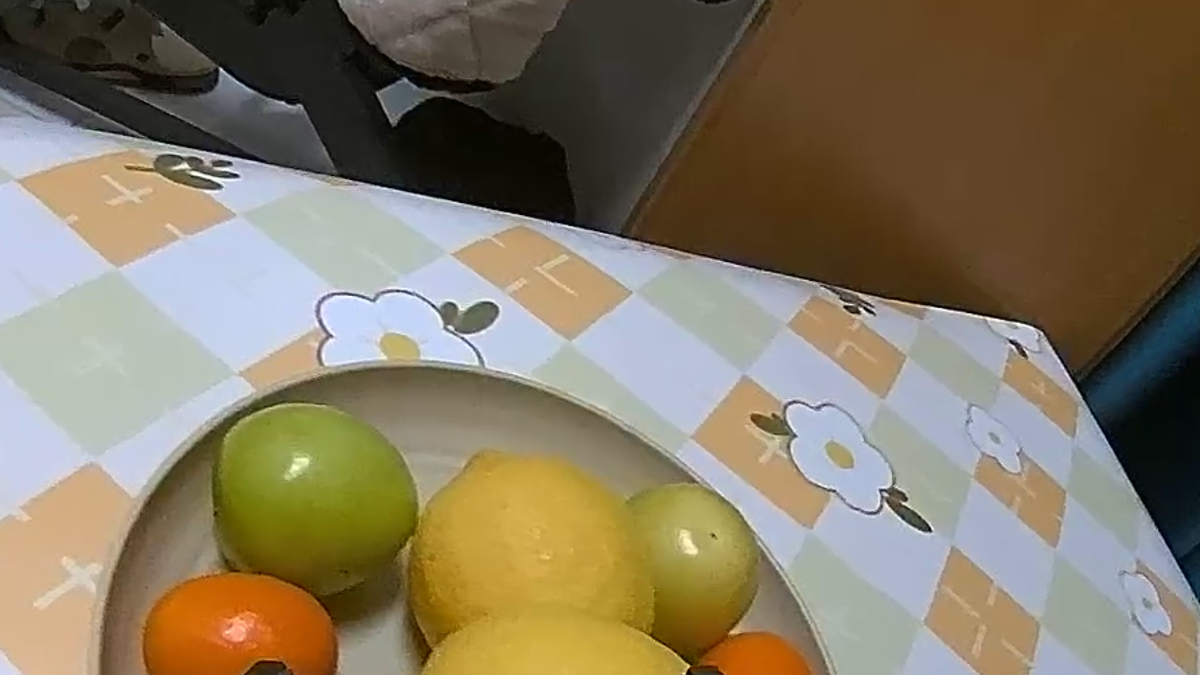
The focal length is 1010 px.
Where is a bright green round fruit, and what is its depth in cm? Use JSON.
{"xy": [312, 499], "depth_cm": 22.0}
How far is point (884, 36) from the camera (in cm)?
50.3
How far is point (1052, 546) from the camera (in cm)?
41.0
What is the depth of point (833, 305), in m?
0.470
